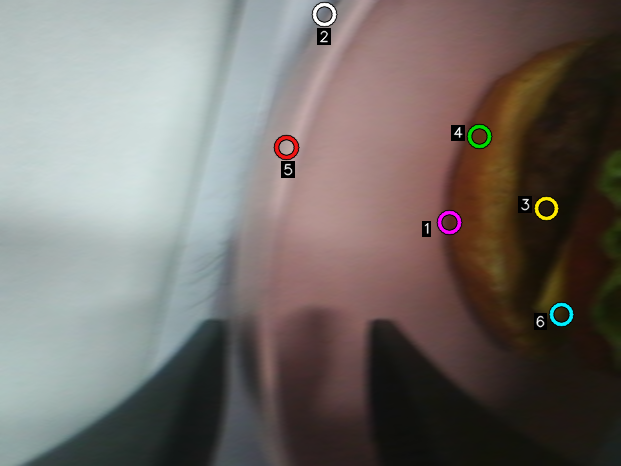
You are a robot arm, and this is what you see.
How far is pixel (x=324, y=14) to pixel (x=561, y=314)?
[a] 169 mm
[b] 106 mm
b

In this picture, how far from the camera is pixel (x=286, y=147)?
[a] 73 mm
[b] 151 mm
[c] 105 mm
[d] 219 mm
c

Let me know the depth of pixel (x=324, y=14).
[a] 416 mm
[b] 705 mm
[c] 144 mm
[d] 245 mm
c

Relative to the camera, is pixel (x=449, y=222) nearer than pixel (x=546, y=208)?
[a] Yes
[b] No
b

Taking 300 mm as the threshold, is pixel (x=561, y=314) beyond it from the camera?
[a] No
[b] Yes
a

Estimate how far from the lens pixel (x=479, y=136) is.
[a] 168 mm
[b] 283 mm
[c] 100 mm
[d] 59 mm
a

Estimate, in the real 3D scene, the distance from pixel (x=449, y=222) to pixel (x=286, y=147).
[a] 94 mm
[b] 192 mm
a

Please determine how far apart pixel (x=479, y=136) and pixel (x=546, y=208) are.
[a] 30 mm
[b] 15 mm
a

